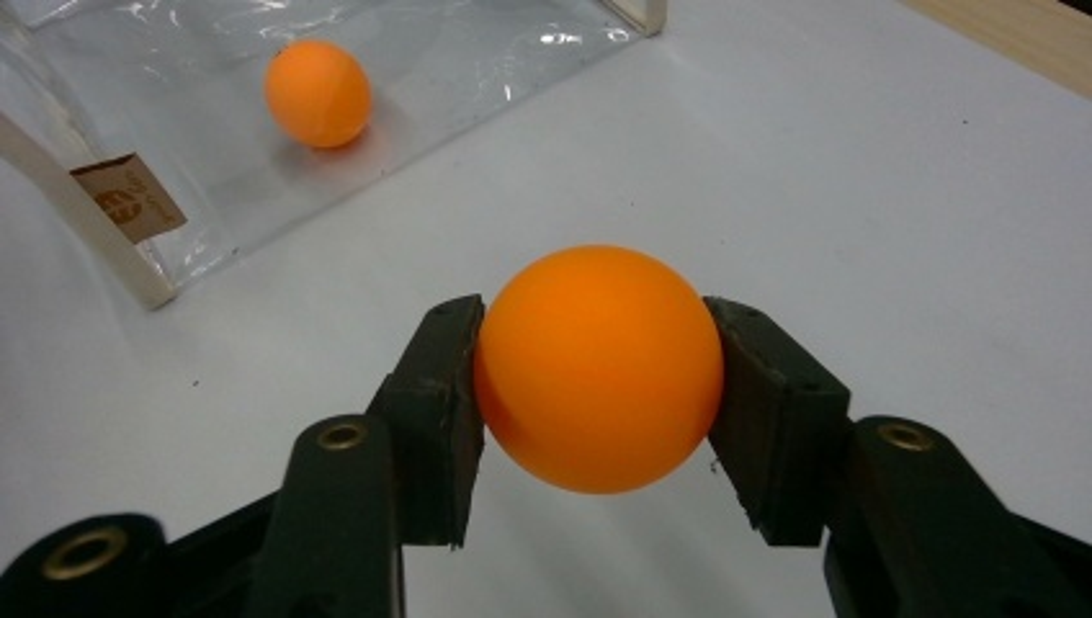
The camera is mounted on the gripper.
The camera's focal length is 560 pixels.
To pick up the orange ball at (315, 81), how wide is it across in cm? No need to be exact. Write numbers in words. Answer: Four centimetres
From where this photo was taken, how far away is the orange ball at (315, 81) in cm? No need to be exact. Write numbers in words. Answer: Twenty-one centimetres
